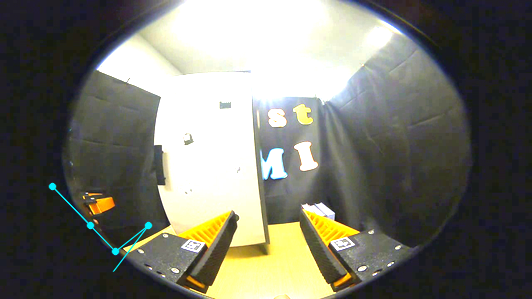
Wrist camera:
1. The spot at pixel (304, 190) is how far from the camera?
Around 107.4cm.
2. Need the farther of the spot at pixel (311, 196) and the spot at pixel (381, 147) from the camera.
The spot at pixel (311, 196).
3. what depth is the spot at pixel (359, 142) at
Around 84.6cm.
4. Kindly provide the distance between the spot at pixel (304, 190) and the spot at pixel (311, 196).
Around 8.4cm.
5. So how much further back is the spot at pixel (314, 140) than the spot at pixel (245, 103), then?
Around 78.4cm.
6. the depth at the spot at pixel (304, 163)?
Around 114.6cm.
